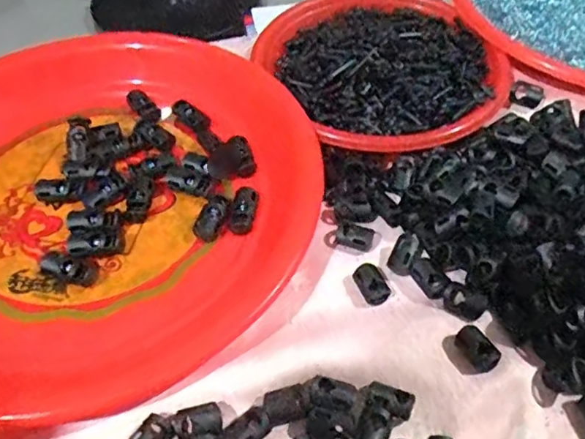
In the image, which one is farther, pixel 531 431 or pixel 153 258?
pixel 153 258

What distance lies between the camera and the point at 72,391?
236mm

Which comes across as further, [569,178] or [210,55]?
[210,55]

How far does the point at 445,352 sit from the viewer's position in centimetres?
25.6

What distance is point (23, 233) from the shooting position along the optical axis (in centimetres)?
30.5

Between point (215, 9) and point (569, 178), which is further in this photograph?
point (215, 9)

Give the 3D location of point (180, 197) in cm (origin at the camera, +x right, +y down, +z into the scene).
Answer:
(-6.3, -1.2, 31.6)

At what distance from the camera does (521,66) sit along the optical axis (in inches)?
14.09

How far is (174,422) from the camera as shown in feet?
0.786

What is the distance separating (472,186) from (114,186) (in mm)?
193

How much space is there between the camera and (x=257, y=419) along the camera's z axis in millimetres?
239

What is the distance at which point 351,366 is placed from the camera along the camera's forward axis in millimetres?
255

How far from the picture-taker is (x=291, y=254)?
0.901ft

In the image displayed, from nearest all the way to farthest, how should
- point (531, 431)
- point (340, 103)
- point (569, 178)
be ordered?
point (531, 431)
point (569, 178)
point (340, 103)

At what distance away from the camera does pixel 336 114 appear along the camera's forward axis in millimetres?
345

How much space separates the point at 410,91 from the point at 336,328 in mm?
158

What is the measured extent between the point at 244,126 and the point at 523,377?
207 millimetres

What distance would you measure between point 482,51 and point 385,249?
160 millimetres

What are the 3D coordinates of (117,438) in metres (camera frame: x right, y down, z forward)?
(-0.074, 0.092, 0.238)

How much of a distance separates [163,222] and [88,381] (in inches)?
3.85

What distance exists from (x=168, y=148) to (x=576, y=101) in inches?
9.86

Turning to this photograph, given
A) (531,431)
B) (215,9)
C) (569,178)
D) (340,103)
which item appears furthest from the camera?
(215,9)

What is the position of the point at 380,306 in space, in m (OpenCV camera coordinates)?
(0.044, 0.043, 0.278)
